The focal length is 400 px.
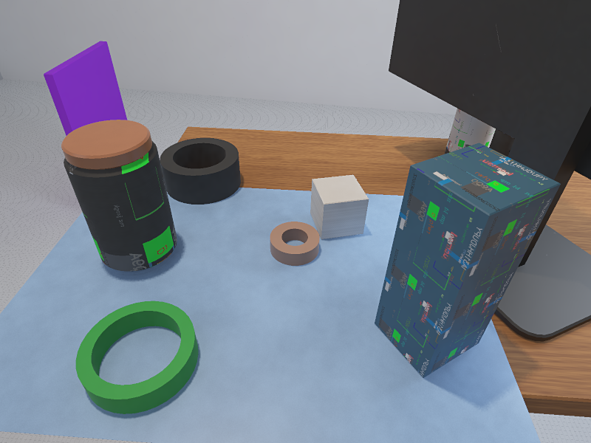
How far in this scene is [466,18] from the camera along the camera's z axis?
0.46 m

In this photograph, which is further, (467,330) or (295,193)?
(295,193)

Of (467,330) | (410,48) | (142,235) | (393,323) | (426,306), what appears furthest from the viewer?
(410,48)

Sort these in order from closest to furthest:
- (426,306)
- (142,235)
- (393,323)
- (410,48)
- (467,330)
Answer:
(426,306) < (467,330) < (393,323) < (142,235) < (410,48)

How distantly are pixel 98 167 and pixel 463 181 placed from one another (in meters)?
0.31

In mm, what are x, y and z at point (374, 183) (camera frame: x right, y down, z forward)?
(123, -59, 613)

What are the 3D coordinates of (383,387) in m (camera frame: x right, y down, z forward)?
(0.078, 0.147, 0.351)

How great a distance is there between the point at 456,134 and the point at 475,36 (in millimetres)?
165

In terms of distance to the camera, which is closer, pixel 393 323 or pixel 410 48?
pixel 393 323

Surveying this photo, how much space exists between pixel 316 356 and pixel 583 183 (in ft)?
1.75

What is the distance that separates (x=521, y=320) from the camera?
0.40 m

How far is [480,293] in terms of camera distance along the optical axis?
1.023 feet

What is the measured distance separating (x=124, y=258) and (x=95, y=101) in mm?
1796

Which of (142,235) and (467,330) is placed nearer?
(467,330)

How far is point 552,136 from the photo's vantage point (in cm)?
36.9

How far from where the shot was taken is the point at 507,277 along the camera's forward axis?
32.3 cm

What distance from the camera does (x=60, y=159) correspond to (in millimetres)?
2503

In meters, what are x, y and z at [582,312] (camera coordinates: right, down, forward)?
(0.296, 0.094, 0.408)

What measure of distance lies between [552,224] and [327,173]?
32.4 centimetres

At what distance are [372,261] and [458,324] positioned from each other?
0.16 meters

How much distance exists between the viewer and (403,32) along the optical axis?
1.838 feet

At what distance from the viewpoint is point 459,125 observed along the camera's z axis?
582 millimetres

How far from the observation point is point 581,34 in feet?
1.07
